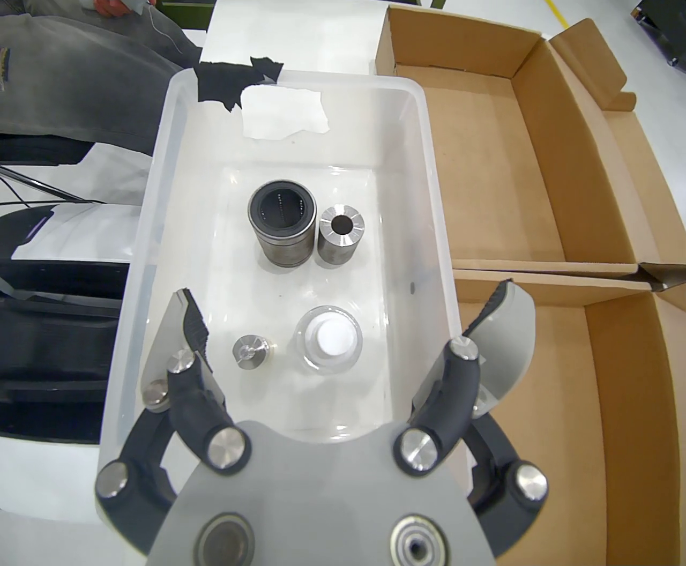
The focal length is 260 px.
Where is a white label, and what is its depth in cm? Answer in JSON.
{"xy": [281, 112], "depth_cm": 22.3}
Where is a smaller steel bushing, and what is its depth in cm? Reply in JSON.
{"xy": [341, 234], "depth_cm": 22.4}
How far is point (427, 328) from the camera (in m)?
0.177
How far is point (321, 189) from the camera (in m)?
0.281
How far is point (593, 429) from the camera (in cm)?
23.0
